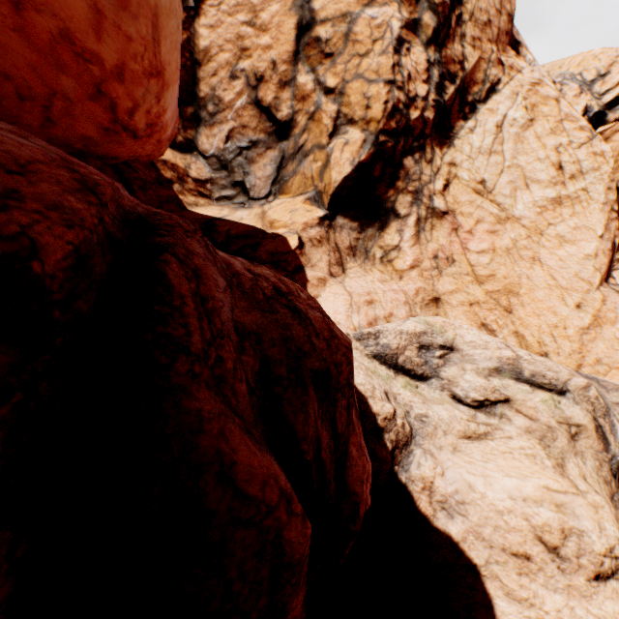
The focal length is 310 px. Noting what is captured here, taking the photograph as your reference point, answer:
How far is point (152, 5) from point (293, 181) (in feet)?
32.1

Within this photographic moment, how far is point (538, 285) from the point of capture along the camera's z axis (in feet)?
43.2

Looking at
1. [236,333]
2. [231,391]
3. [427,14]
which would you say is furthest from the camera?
[427,14]

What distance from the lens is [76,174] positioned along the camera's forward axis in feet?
7.82

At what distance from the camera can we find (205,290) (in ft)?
9.29

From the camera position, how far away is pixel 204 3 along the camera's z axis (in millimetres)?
14711

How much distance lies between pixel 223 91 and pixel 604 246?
19.5 m

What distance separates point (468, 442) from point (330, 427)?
5.11 meters

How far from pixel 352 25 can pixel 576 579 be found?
18620 mm

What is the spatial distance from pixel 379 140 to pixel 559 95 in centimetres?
1279

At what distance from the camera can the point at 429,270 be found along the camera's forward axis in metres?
12.7

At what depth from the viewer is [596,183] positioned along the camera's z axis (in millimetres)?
15656

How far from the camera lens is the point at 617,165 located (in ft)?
57.3

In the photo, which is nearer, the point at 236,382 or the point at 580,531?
the point at 236,382

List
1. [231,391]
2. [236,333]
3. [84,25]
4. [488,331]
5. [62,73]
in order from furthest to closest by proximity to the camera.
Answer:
[488,331] → [62,73] → [84,25] → [236,333] → [231,391]

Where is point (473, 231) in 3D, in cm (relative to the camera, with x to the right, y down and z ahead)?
(725, -344, 1368)

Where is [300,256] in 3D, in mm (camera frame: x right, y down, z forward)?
(-310, -1778, 10438)

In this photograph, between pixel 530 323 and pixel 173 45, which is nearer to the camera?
pixel 173 45

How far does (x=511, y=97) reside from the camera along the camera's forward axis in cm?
1619

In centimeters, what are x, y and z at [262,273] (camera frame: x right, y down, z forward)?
(-72, -56, 474)

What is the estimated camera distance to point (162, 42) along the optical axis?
5.18 metres

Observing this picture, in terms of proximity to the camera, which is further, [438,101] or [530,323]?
[438,101]

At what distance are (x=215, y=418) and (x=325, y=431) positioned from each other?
126 cm
